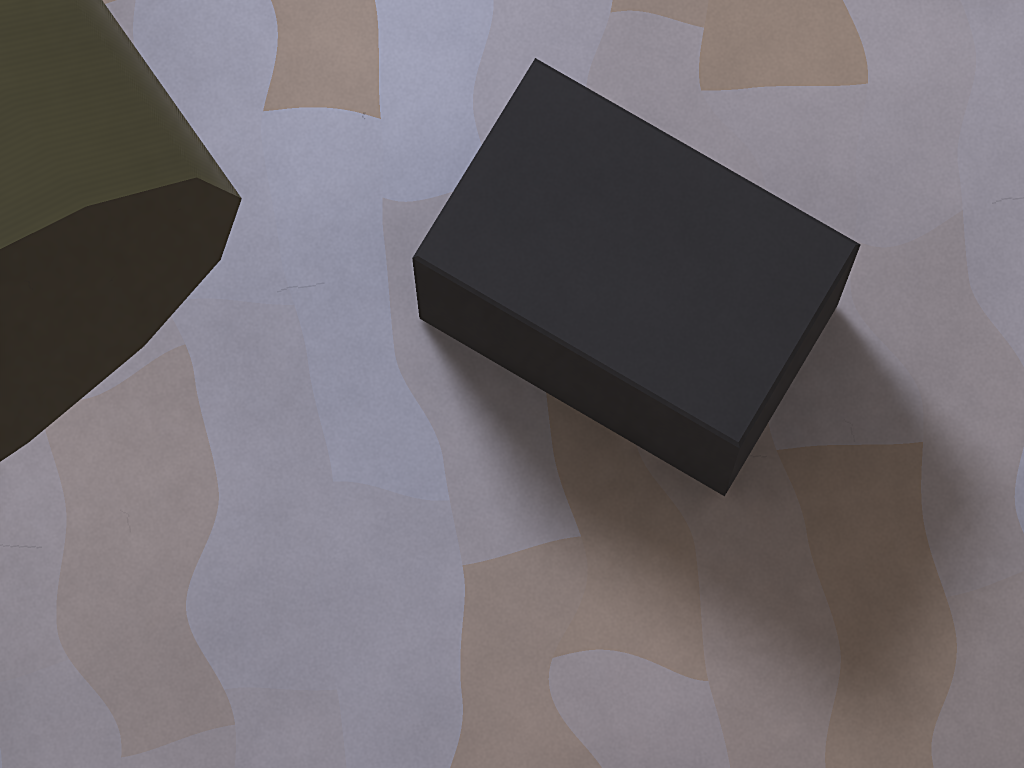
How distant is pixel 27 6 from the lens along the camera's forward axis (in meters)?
0.390

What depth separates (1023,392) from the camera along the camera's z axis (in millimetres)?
825

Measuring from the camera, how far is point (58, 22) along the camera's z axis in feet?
1.286

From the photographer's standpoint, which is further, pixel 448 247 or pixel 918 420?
pixel 918 420

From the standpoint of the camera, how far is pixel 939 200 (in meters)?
0.833

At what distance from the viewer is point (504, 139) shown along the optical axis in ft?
2.542

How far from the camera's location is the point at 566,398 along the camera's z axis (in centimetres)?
81.8

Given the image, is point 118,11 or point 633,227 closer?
point 633,227

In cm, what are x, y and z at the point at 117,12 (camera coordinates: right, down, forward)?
(-8.5, -8.0, 84.1)

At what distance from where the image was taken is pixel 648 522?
2.690ft

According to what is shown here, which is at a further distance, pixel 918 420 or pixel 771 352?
pixel 918 420

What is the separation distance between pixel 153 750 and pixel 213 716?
0.047 ft

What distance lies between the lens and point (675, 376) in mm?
766

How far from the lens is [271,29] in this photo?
0.841 m

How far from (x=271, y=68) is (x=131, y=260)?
438mm

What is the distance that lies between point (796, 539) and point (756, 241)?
78 mm

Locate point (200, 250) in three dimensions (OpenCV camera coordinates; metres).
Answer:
(-0.033, -0.014, 0.419)

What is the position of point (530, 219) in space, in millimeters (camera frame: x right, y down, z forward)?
(4, -32, 772)

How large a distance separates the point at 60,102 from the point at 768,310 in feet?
1.299

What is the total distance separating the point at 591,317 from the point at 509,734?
0.098 m

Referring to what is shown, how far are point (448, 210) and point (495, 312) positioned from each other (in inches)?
0.88
